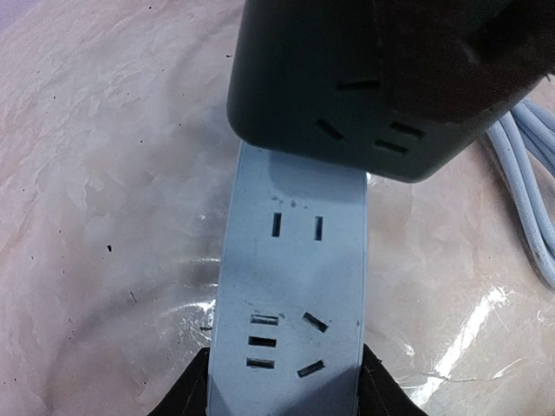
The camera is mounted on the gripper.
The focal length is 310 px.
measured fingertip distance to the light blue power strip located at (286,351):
0.019 m
